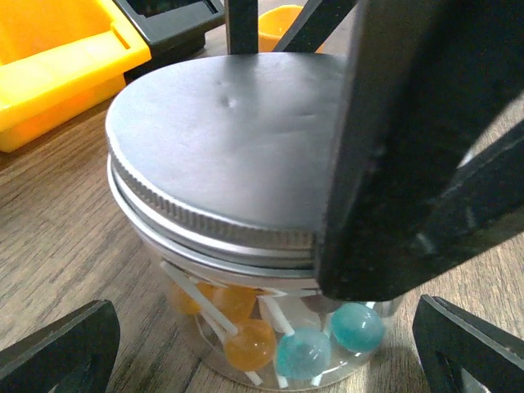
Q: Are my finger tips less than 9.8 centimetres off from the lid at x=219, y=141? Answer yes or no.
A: yes
